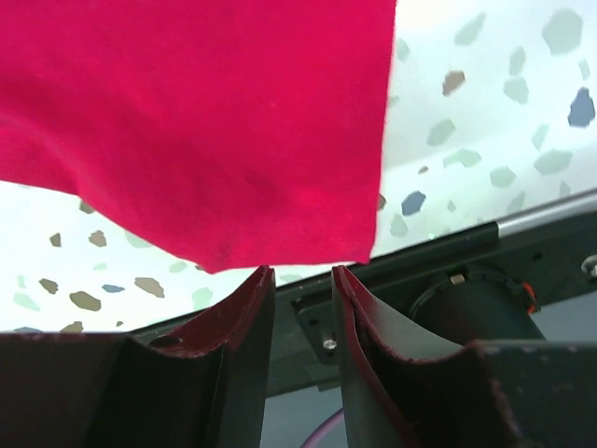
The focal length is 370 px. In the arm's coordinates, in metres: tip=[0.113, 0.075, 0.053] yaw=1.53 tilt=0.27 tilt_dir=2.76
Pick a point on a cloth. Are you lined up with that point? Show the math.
Cloth: at (216, 125)
Spot straight below the gripper: (294, 209)
Error right in the picture ≈ -0.033 m
Error up in the picture ≈ 0.046 m
Picture right, in the arm's axes = (cos(yaw), sin(yaw)) = (cos(1.53), sin(1.53)) = (0.041, 0.999)
Picture up, in the arm's axes = (-sin(yaw), cos(yaw)) = (-0.999, 0.041)
Move = error right · picture right + error up · picture up = -0.033 · (0.041, 0.999) + 0.046 · (-0.999, 0.041) = (-0.047, -0.031) m
Target = tip + move = (0.113, 0.075) + (-0.047, -0.031) = (0.066, 0.044) m
Length of the move = √((-0.047)² + (-0.031)²) = 0.056 m
Lined up (within 0.02 m)? 0.056 ≥ 0.02, so no
